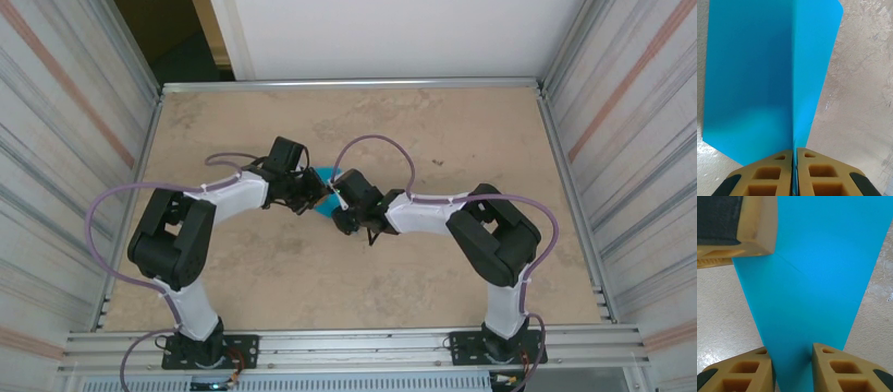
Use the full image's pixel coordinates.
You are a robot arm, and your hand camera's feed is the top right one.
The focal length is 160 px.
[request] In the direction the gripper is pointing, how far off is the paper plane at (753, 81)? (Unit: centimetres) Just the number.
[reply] 2.6
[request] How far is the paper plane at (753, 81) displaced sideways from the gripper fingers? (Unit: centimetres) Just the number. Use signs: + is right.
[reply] -2.6
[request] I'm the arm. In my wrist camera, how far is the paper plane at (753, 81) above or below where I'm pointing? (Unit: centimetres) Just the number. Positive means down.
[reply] -3.6
